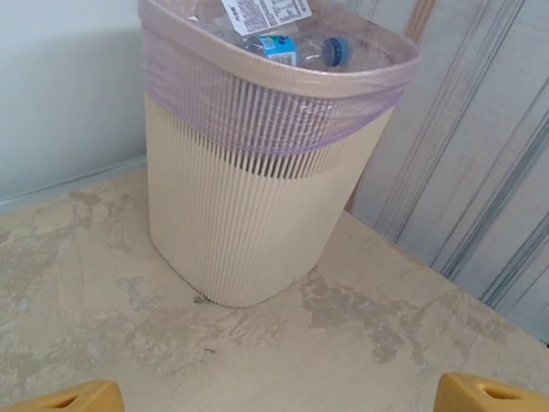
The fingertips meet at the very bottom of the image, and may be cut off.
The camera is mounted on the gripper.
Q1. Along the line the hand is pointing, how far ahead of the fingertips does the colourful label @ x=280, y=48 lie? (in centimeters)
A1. 39.5

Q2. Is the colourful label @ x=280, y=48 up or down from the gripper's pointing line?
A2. up

